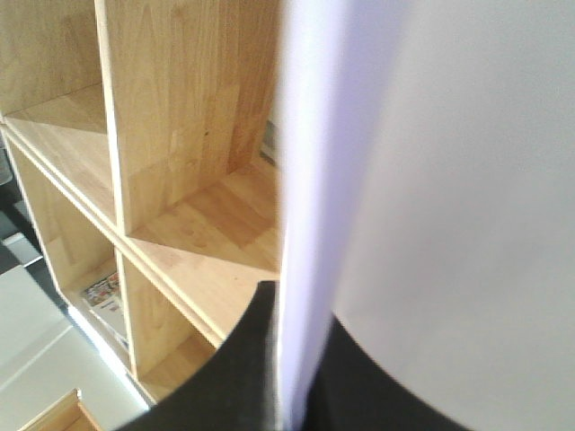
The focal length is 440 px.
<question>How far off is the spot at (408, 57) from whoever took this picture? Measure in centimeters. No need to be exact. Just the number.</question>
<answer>30</answer>
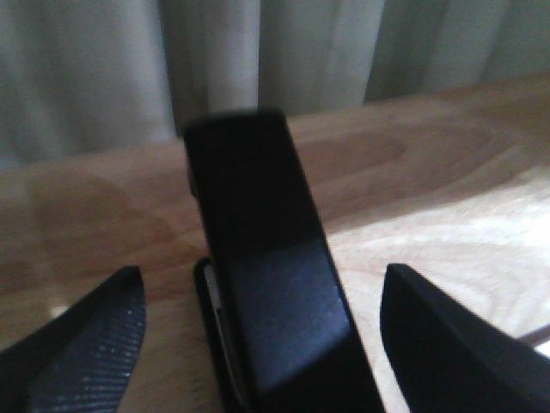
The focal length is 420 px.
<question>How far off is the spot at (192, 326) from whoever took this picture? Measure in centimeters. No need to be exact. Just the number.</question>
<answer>19</answer>
